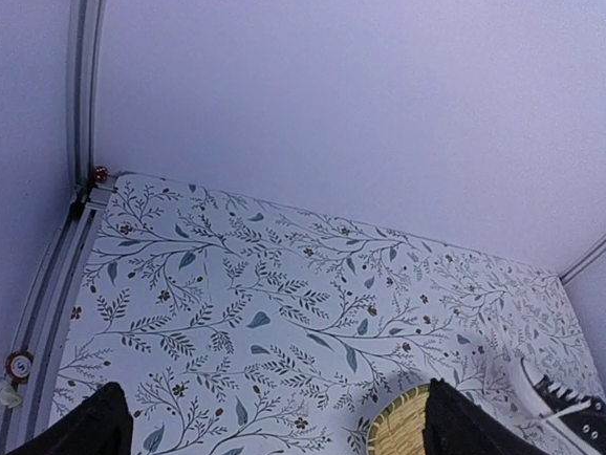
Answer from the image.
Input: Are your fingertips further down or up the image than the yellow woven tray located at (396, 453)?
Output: up
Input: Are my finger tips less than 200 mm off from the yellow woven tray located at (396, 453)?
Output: no
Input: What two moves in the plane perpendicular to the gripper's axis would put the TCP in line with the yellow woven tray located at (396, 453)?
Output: 143 mm to the right / 308 mm down
